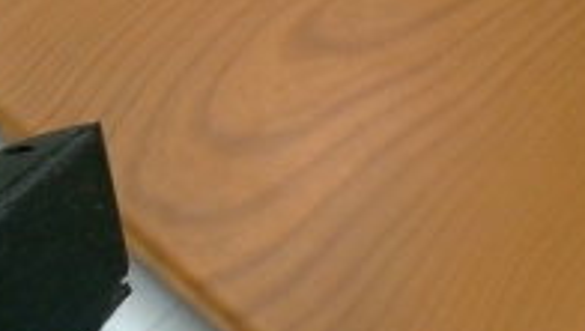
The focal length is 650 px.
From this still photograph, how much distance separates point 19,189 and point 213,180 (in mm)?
134

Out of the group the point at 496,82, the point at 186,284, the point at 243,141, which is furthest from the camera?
the point at 496,82

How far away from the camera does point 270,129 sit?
0.721 feet

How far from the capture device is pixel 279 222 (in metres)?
0.202

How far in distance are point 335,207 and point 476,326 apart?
0.057m

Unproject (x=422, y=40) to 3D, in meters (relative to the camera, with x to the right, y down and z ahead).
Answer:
(0.050, -0.048, 0.246)

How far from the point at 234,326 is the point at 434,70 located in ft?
0.395

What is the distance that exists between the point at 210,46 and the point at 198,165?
0.161ft

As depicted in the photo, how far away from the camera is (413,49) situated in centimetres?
24.3

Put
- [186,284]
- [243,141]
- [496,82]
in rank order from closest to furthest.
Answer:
[186,284], [243,141], [496,82]

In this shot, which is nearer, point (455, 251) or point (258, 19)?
point (455, 251)

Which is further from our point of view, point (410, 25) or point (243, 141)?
point (410, 25)

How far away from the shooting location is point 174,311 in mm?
189

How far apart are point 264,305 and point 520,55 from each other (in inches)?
5.58

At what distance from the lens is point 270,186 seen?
8.21 inches

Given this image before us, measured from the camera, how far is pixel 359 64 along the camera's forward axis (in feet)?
0.778

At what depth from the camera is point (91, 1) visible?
0.797ft

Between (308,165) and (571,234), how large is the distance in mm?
91

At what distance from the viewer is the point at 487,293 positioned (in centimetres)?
19.3

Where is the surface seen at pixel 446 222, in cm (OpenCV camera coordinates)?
(5.0, 1.8, 20.5)

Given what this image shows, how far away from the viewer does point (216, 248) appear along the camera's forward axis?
19.6 cm

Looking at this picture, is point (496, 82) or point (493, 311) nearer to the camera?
point (493, 311)

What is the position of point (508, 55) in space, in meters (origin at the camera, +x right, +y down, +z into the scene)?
(0.084, -0.043, 0.246)
